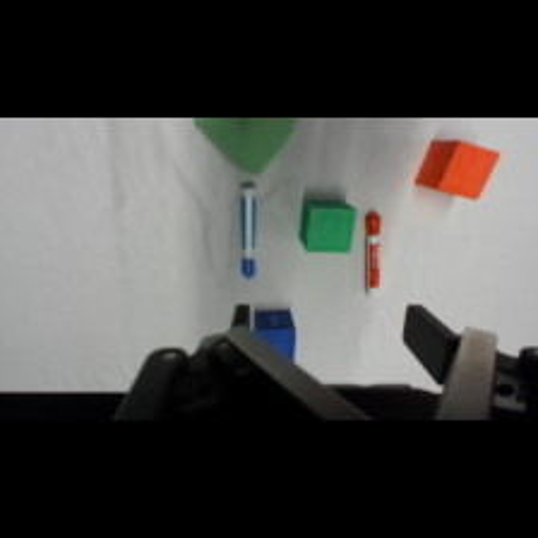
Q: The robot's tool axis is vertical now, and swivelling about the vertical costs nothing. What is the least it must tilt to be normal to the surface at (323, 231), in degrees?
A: 1
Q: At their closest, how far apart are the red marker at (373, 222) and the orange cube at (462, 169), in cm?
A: 5.5
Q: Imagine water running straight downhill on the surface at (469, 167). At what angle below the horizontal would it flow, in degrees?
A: 4
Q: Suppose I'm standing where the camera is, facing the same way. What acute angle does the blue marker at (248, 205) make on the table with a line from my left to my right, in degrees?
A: 88
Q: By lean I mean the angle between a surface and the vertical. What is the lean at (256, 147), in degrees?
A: 49
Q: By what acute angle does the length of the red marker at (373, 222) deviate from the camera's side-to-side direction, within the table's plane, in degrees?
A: 83
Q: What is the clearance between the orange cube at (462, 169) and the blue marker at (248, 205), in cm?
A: 20.0
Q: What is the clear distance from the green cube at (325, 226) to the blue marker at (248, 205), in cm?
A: 5.7
